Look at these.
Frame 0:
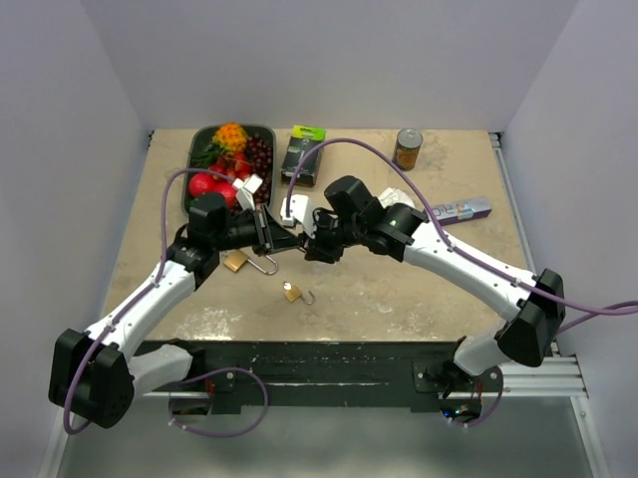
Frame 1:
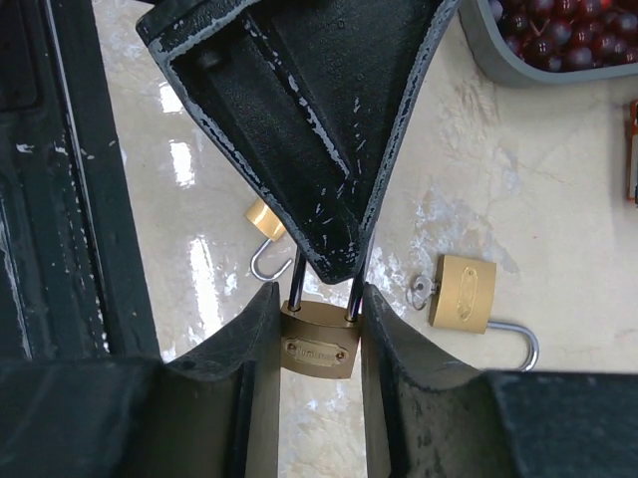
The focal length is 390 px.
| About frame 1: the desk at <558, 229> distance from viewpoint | 37 centimetres |
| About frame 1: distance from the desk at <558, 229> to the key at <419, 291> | 15 centimetres |
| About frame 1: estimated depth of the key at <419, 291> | 35 centimetres |
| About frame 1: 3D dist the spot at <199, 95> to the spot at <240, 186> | 26 centimetres |
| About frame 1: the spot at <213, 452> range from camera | 5 centimetres |
